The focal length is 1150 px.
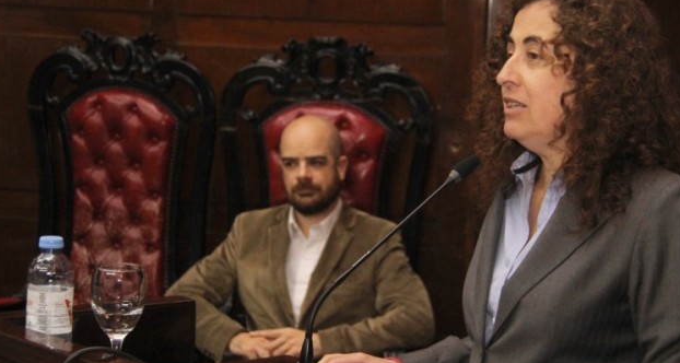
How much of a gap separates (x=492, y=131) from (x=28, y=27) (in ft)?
8.32

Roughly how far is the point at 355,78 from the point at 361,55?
0.08 meters

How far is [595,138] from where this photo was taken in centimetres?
209

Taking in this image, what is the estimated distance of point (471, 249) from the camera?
392 centimetres

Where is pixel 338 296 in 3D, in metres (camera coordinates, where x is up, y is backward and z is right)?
(-0.34, -3.44, 0.00)

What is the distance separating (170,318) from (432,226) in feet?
6.10

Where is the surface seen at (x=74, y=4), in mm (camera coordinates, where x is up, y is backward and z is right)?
(665, -4369, -999)

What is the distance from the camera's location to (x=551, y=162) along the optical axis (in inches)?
87.6

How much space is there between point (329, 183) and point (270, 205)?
1.23ft

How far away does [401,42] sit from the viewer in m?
4.04

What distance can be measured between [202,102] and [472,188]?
1.66 meters

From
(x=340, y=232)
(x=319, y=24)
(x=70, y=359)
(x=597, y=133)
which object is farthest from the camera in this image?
(x=319, y=24)

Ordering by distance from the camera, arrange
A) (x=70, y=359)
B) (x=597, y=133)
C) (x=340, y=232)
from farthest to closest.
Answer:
(x=340, y=232) > (x=597, y=133) > (x=70, y=359)

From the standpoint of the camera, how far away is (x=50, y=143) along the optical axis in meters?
4.23

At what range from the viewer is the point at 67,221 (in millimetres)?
4116

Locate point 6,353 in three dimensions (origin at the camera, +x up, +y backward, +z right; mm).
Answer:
(-296, -1988, -573)

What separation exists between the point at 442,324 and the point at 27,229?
164cm

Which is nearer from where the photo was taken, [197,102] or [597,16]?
[597,16]

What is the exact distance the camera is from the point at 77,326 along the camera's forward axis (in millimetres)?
2189

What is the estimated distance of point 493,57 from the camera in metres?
2.50

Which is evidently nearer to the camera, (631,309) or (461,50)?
(631,309)

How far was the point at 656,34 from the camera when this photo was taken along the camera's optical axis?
86.8 inches
